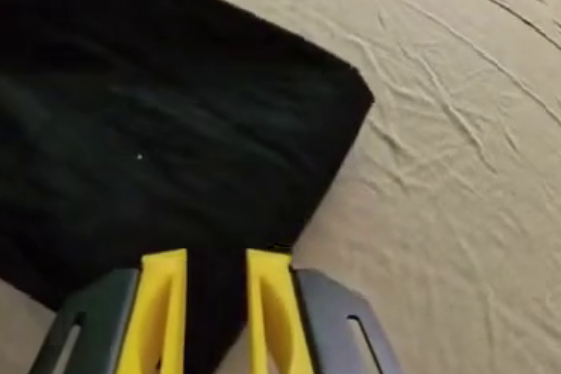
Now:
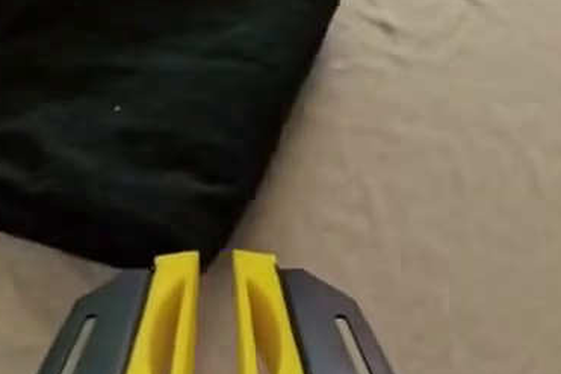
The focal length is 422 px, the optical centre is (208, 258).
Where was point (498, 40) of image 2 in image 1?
[482, 182]
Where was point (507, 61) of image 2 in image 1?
[485, 204]
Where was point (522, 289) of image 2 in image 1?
out of view
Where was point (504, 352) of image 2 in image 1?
out of view
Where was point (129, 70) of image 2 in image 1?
[150, 117]
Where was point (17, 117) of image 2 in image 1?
[6, 125]
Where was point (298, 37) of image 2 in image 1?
[331, 142]
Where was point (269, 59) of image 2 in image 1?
[301, 158]
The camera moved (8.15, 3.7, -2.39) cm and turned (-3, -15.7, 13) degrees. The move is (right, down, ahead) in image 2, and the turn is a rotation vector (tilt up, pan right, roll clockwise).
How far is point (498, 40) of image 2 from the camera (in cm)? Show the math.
Match in image 1: (482, 182)
Lens distortion: too large to triangulate
Estimated depth: about 33.0 cm
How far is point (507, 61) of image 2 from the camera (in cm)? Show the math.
Match in image 1: (485, 204)
Lens distortion: too large to triangulate
Estimated depth: about 32.1 cm
